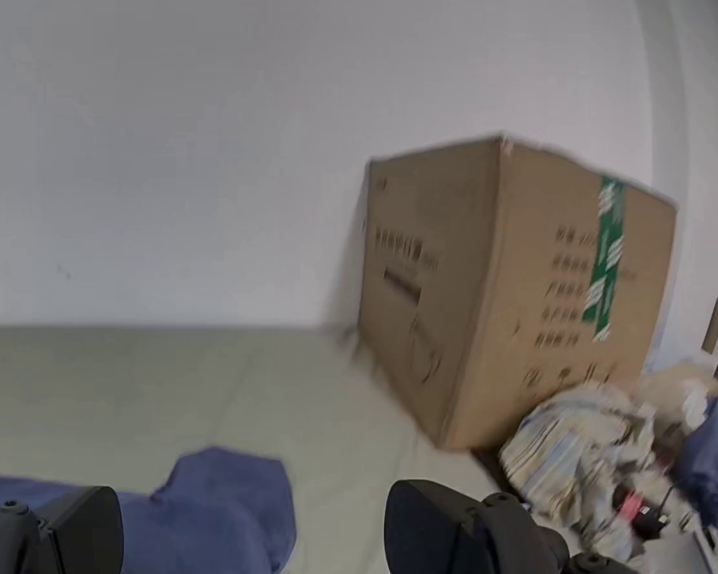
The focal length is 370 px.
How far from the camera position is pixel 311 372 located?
800mm

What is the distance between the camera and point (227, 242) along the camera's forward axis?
3.209 ft

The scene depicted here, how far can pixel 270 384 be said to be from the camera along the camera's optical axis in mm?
725

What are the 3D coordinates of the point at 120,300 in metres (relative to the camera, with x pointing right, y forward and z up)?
(-0.697, 0.919, -0.028)

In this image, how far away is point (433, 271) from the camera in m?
0.67

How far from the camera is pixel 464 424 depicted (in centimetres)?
57.6

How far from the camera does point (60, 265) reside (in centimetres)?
83.8

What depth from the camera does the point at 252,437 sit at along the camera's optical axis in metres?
0.55

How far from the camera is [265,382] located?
728 mm

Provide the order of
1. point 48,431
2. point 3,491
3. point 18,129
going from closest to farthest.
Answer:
point 3,491, point 48,431, point 18,129

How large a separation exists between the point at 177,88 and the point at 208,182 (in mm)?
290

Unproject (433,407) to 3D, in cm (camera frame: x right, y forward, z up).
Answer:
(13.9, 62.9, -20.7)

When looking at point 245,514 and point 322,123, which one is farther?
point 322,123

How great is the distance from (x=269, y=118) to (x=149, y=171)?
362 millimetres

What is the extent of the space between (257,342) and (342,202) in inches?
18.21

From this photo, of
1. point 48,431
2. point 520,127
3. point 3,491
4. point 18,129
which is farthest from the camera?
point 520,127

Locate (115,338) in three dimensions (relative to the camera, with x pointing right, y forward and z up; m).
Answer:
(-0.650, 0.825, -0.134)

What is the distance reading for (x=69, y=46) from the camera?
0.69 meters

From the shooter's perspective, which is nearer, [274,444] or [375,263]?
[274,444]

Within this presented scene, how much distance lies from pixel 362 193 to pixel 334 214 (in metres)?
0.10

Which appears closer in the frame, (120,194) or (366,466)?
(366,466)

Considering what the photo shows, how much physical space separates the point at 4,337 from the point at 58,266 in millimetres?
284

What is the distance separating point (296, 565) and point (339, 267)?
2.780ft
